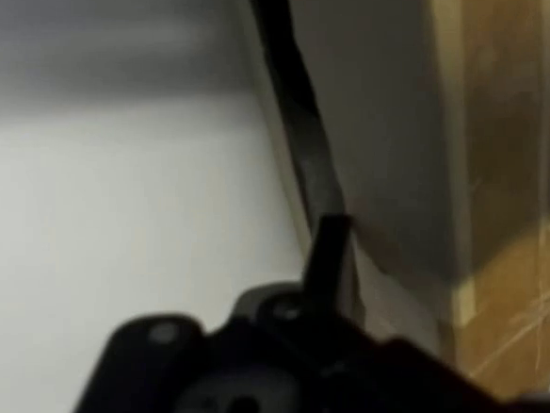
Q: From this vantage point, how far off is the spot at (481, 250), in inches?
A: The depth is 5.2 in.
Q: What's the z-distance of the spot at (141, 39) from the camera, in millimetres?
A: The camera is 181 mm from the spot at (141, 39).
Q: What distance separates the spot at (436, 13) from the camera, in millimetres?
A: Roughly 101 mm.
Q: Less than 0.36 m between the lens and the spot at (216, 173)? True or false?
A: True.
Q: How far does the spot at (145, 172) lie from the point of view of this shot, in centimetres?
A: The spot at (145, 172) sits about 20.6 cm away.
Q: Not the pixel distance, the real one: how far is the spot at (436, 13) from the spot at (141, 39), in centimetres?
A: Close to 10.0 cm.
